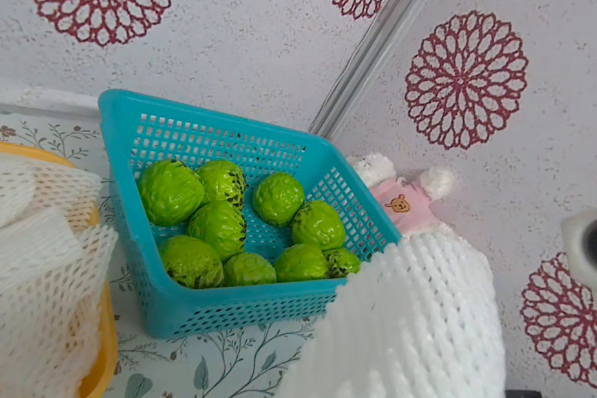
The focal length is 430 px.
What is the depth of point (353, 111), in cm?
84.9
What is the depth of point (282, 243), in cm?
60.2
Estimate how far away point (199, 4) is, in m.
0.60
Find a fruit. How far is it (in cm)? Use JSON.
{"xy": [170, 186], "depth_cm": 46.9}
